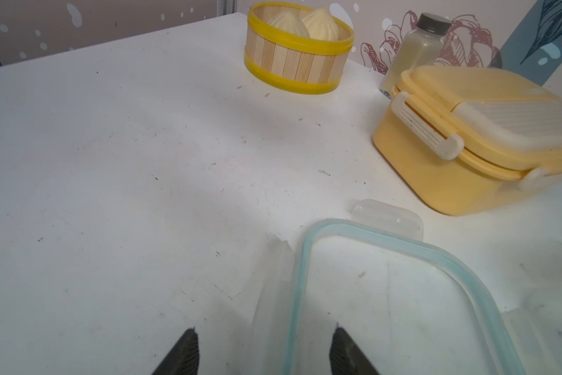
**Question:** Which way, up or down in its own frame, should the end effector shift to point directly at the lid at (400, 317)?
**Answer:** Down

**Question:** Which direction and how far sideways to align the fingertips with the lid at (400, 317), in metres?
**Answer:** 0.098 metres right

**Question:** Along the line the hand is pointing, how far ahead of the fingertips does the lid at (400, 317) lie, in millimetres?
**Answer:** About 59 millimetres

